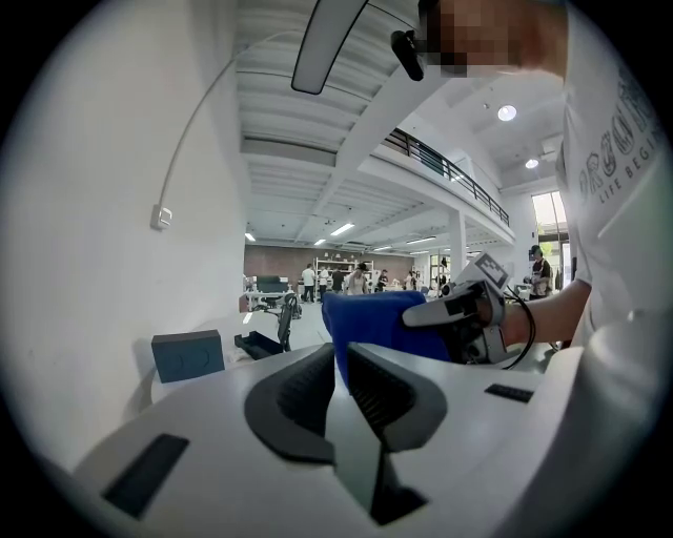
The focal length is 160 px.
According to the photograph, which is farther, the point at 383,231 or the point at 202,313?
the point at 383,231

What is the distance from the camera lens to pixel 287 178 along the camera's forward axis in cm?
227.6

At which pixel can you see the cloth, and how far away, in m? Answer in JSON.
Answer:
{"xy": [368, 322], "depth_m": 0.176}

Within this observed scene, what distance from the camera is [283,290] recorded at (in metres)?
3.99

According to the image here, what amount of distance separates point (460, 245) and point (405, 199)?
139.1 cm

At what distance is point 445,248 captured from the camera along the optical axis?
179.12 inches

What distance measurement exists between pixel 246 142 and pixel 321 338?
3397 mm

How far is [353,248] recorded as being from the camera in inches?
200.18

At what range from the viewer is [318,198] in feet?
9.72

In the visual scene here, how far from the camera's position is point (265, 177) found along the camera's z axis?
2198 mm

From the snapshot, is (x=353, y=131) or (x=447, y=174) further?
(x=447, y=174)

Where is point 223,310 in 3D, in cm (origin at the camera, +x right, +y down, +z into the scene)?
(-109.9, 41.5, 132.6)

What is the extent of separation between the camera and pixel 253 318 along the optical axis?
1.10 m

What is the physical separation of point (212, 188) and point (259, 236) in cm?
426.0

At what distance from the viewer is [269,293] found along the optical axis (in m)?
3.69

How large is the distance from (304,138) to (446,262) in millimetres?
3752

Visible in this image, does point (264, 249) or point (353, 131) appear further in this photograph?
point (264, 249)

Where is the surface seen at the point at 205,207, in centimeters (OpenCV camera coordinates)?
(-89.3, -41.3, 86.3)
